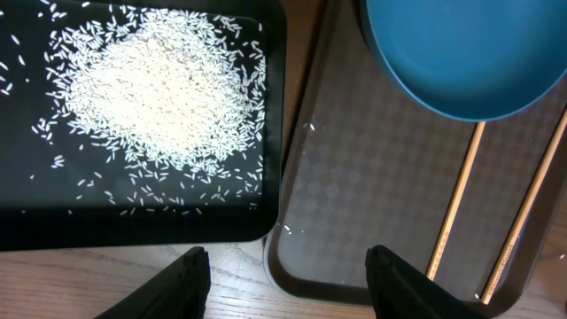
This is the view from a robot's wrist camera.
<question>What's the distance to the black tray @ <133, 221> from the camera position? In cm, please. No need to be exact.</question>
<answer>24 centimeters</answer>
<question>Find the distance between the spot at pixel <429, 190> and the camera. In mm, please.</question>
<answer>289 millimeters</answer>
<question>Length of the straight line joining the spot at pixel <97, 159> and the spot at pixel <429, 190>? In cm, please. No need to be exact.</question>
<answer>30 centimeters</answer>
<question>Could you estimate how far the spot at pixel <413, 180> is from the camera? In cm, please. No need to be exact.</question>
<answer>28 centimeters</answer>
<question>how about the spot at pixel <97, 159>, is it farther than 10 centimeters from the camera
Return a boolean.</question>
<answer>true</answer>
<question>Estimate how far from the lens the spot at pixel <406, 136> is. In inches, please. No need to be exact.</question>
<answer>11 inches</answer>
